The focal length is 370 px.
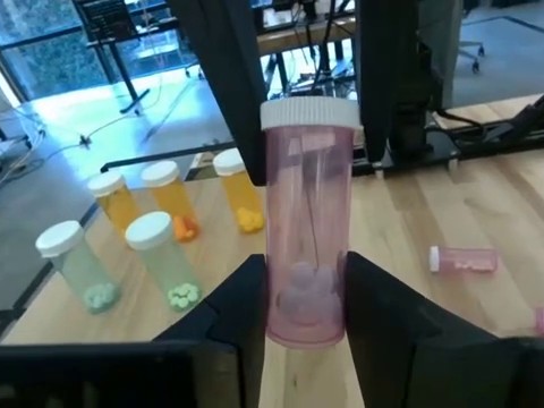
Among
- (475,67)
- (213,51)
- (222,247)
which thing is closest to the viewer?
(213,51)

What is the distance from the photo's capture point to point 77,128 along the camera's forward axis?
153.20 inches

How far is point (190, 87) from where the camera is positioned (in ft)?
13.98

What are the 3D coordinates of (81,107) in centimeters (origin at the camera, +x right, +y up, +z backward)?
(-231.6, 117.4, -439.7)

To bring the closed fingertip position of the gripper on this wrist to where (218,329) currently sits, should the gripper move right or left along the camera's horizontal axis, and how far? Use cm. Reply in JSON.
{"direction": "left", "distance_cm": 1.8}

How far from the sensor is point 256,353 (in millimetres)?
79

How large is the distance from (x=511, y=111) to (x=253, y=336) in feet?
2.44

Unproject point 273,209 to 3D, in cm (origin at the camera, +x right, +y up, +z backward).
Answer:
(0.0, -0.1, -9.1)

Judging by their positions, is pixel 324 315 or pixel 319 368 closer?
pixel 324 315

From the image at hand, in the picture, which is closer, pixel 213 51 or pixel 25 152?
pixel 213 51

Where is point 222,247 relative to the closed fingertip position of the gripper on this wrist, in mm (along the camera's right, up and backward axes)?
(-45, -12, -163)

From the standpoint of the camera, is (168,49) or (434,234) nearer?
(434,234)

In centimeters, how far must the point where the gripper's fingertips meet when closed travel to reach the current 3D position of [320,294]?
2.0

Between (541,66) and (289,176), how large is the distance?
3.50 m

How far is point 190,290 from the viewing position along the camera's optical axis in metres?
0.24

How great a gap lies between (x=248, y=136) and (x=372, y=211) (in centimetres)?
43.8

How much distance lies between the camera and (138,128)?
139.83 inches

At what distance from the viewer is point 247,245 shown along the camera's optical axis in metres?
0.27

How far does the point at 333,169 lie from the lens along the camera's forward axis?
0.285 ft

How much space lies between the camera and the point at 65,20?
4128 millimetres

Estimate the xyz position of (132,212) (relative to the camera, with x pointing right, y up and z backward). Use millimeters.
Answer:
(-108, -7, -282)

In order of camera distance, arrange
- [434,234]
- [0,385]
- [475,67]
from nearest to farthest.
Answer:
[0,385] → [434,234] → [475,67]

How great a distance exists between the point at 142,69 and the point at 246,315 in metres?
4.79

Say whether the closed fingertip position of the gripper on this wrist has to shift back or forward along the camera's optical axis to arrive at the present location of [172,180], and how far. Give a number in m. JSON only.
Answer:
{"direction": "forward", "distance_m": 0.149}

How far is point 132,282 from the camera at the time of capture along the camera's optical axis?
26.1cm

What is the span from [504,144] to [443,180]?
11.2cm

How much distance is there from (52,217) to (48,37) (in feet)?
9.24
